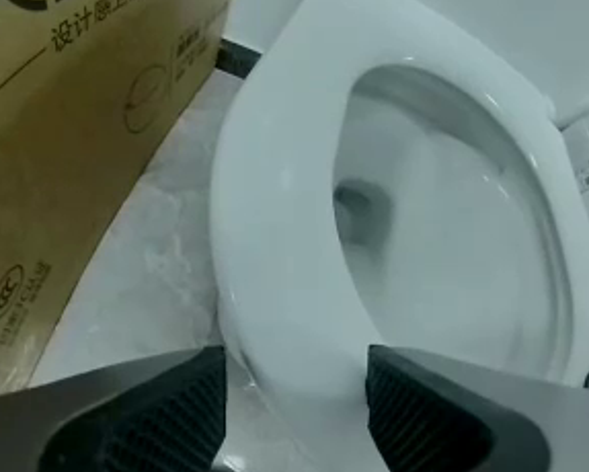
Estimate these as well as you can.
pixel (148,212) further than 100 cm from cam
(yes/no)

no

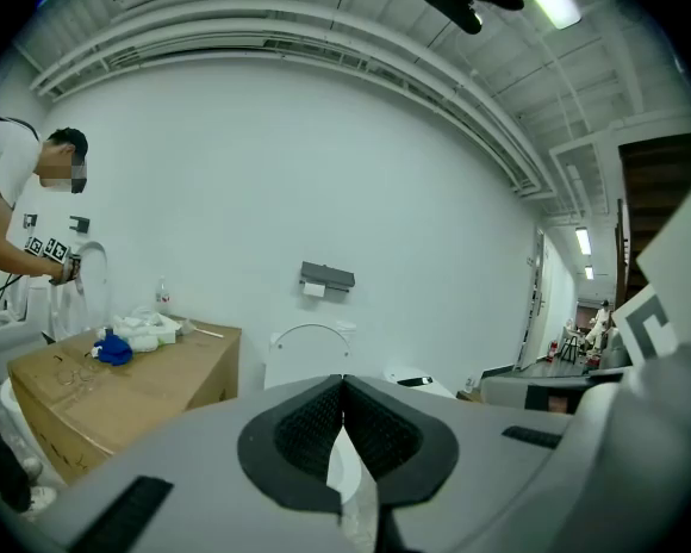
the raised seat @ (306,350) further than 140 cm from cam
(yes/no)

no

